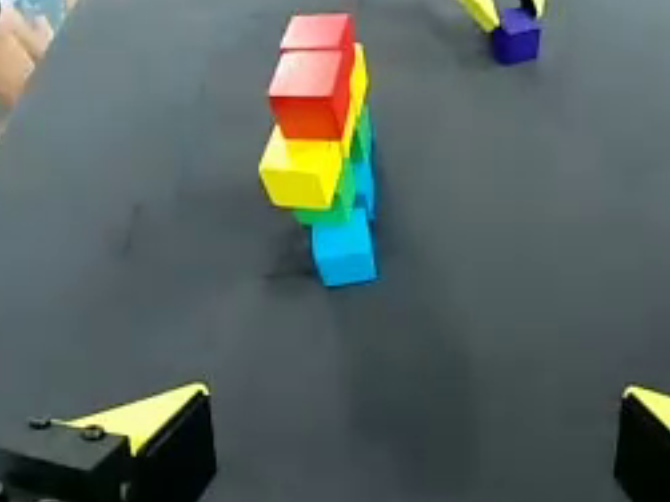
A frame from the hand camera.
1. Determine whether the yellow cube @ column 300, row 166 is wider than 2 centimeters. Yes or no?
Yes
2. Hey, which is nearer the camera, the yellow cube @ column 300, row 166 or the purple cube @ column 513, row 38?
The yellow cube
